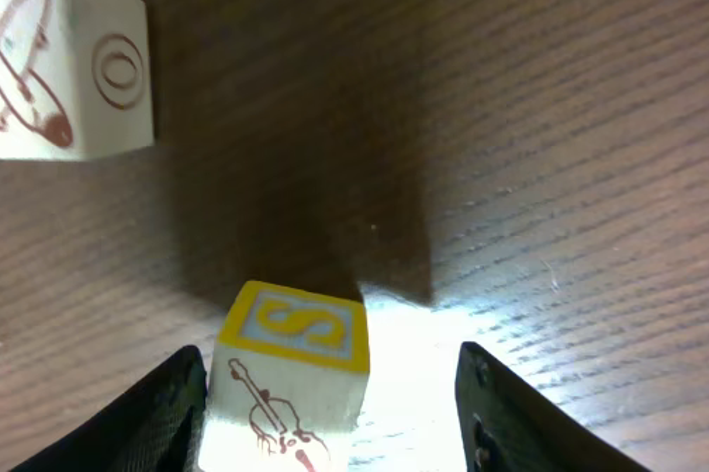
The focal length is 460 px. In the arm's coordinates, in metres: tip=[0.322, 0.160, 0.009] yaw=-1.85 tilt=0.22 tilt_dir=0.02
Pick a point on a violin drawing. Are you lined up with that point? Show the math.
Violin drawing: at (290, 443)
Going straight down, the gripper lands at: (321, 384)
Gap right in the picture ≈ -0.005 m
Gap up in the picture ≈ -0.007 m
Picture right, in the arm's axes = (cos(yaw), sin(yaw)) = (cos(-1.85), sin(-1.85)) = (-0.276, -0.961)
Picture up, in the arm's axes = (-sin(yaw), cos(yaw)) = (0.961, -0.276)
Move = gap right · picture right + gap up · picture up = -0.005 · (-0.276, -0.961) + (-0.007) · (0.961, -0.276) = (-0.005, 0.007) m
Target = tip + move = (0.322, 0.160) + (-0.005, 0.007) = (0.317, 0.167) m
Distance to move = √((-0.005)² + 0.007²) = 0.009 m
Lined up (within 0.02 m)? 0.009 < 0.02, so yes
